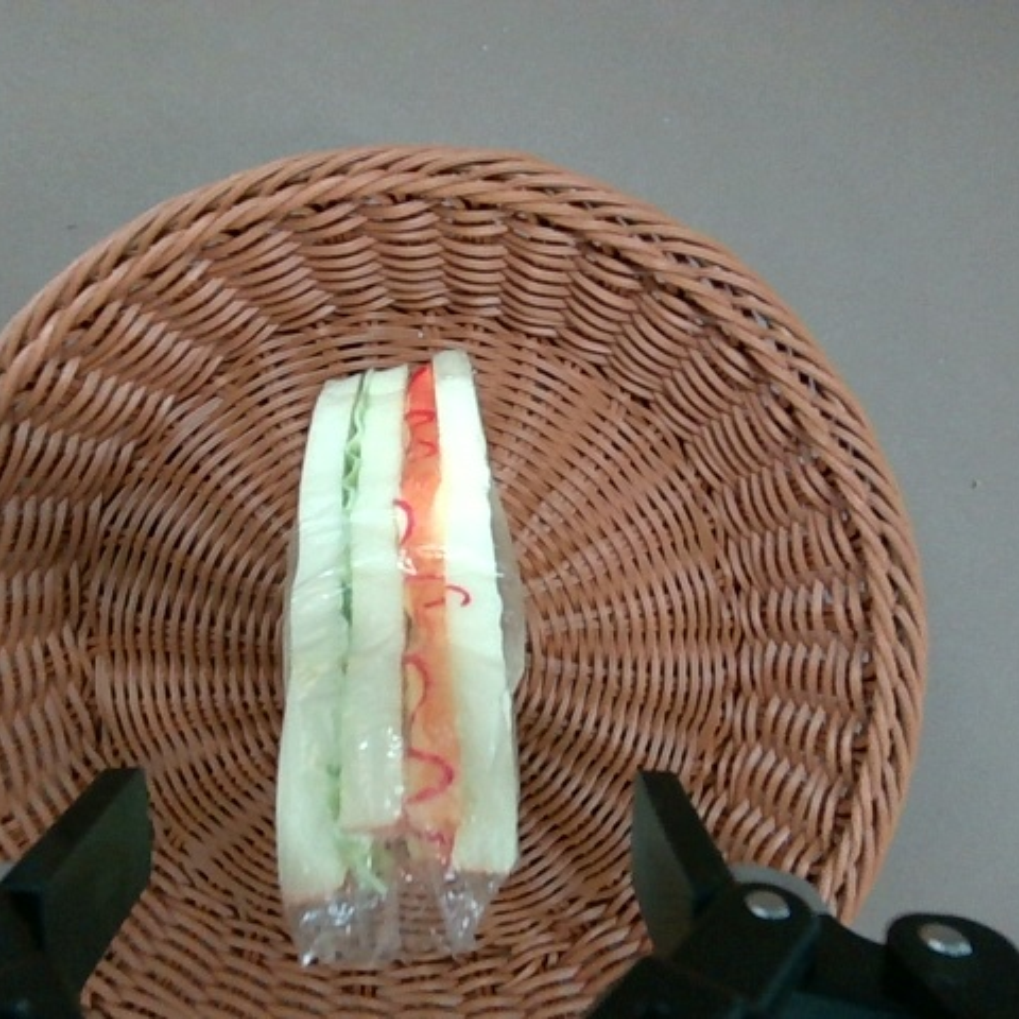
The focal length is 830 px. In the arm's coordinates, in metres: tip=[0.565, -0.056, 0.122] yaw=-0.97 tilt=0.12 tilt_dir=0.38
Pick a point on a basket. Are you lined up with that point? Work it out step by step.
Basket: pixel (718, 563)
Where the gripper would land: (396, 784)
Error right in the image ≈ 0.103 m
Error up in the image ≈ 0.031 m
Image right, in the arm's axes = (cos(yaw), sin(yaw)) = (cos(-0.97), sin(-0.97)) = (0.565, -0.825)
Image up, in the arm's axes = (-sin(yaw), cos(yaw)) = (0.825, 0.565)
Move = error right · image right + error up · image up = 0.103 · (0.565, -0.825) + 0.031 · (0.825, 0.565) = (0.084, -0.067) m
Goal = tip + move = (0.565, -0.056) + (0.084, -0.067) = (0.649, -0.123) m
Distance to move = √(0.084² + (-0.067)²) = 0.107 m
Lined up (within 0.02 m)? 0.107 ≥ 0.02, so no
